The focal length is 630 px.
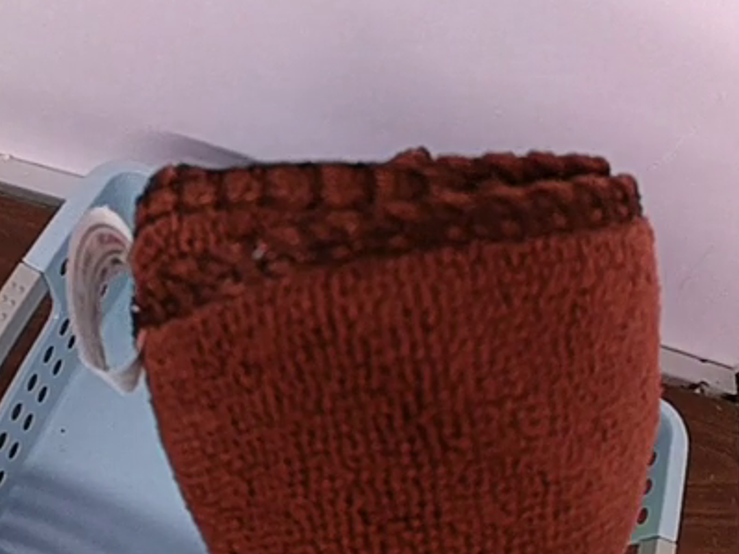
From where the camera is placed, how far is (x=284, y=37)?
0.26 m

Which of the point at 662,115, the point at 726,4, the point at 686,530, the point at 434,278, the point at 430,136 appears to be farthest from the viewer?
the point at 686,530

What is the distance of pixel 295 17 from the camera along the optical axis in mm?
251

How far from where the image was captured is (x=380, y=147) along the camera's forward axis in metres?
0.31

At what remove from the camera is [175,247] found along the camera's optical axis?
6.0 centimetres

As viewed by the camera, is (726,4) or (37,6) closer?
(726,4)

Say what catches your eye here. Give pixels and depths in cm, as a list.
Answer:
- rolled rust-red towel [412,462]: 5.8 cm

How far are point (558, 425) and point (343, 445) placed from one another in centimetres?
2.1

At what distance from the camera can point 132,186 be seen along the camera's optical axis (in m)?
0.26

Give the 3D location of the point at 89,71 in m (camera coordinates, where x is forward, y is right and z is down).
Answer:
(0.294, -0.146, -0.107)

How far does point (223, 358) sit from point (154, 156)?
31.1 centimetres

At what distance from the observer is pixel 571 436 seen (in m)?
0.06

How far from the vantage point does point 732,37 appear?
0.21m

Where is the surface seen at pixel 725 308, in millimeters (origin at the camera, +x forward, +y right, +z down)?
(360, 229, 19)

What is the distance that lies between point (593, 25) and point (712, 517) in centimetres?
30.5

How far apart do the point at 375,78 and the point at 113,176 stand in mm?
122

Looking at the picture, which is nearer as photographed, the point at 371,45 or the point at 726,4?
the point at 726,4

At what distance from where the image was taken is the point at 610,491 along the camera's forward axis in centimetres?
6.3
